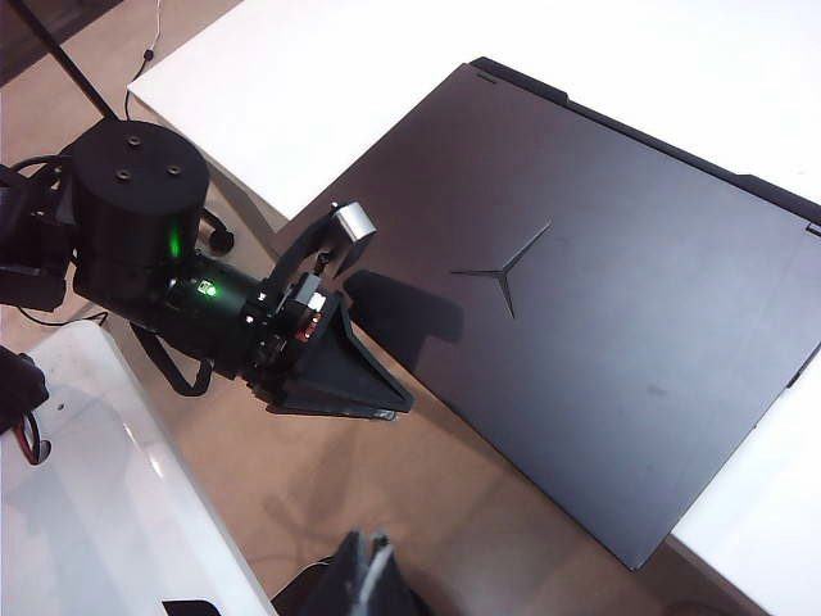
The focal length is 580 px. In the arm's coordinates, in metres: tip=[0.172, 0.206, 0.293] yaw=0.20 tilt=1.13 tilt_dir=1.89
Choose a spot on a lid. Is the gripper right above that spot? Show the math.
Lid: at (577, 347)
Going straight down, the gripper lands: below the image
Error right in the image ≈ 0.047 m
Error up in the image ≈ 0.160 m
Image right, in the arm's axes = (cos(yaw), sin(yaw)) = (cos(0.20), sin(0.20)) = (0.980, 0.199)
Image up, in the arm's axes = (-sin(yaw), cos(yaw)) = (-0.199, 0.980)
Move = error right · image right + error up · image up = 0.047 · (0.980, 0.199) + 0.160 · (-0.199, 0.980) = (0.014, 0.166) m
New position = tip + move = (0.172, 0.206) + (0.014, 0.166) = (0.186, 0.372) m
Length of the move = √(0.014² + 0.166²) = 0.167 m
Lined up (within 0.02 m)? 0.167 ≥ 0.02, so no
